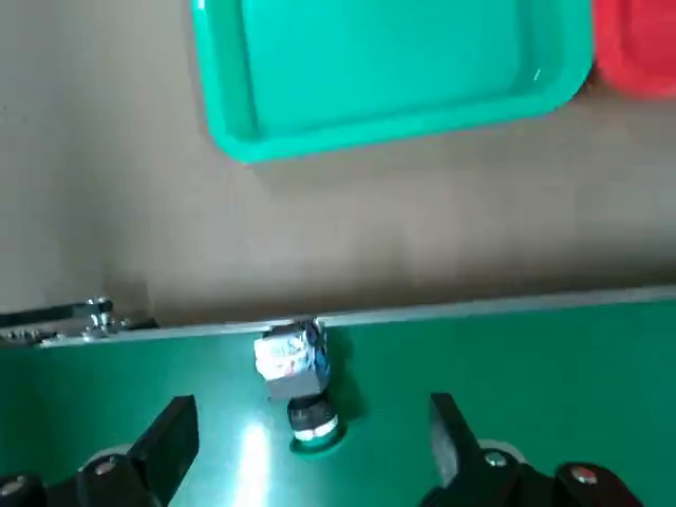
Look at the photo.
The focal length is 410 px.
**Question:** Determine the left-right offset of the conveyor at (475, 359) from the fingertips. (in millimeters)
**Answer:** Right by 90 mm

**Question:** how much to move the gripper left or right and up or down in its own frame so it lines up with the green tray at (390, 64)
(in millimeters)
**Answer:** Right by 46 mm, up by 179 mm

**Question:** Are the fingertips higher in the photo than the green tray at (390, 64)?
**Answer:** No

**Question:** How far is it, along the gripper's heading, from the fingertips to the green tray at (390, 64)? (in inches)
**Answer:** Approx. 6.7 in

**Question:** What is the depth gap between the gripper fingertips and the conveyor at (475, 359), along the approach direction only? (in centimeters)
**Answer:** Approx. 8.7 cm

